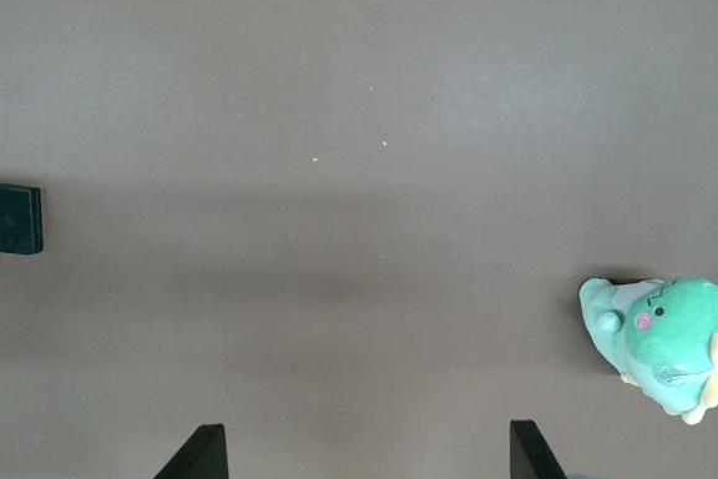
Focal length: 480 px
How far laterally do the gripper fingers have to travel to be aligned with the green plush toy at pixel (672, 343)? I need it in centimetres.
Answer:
right: 25.1
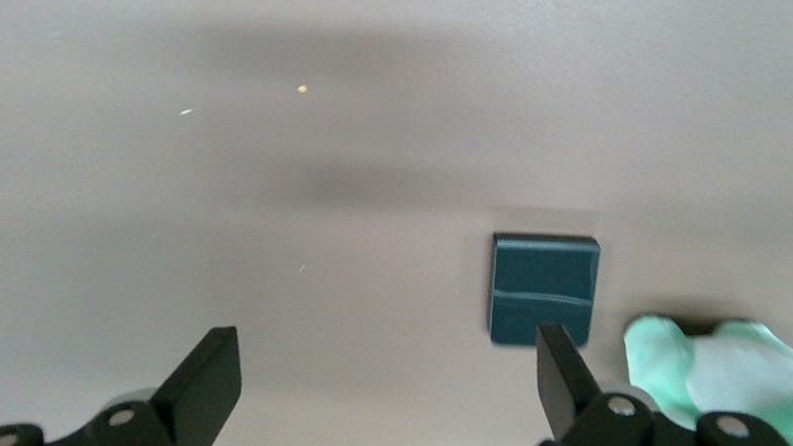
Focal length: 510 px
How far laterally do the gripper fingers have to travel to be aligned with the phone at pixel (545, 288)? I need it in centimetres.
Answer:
right: 9.7
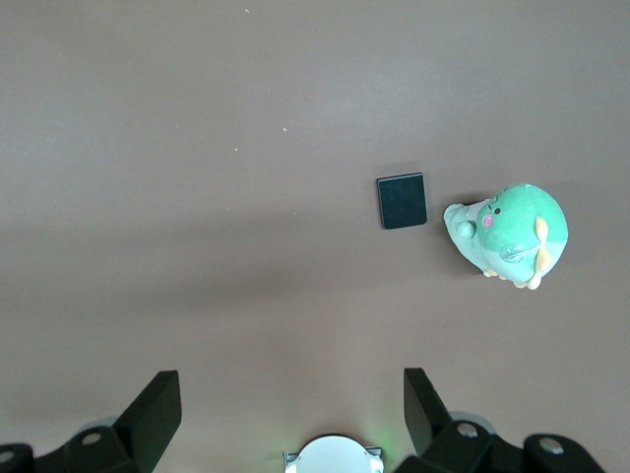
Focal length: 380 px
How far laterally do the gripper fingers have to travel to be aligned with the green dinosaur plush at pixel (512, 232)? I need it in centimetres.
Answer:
right: 24.9
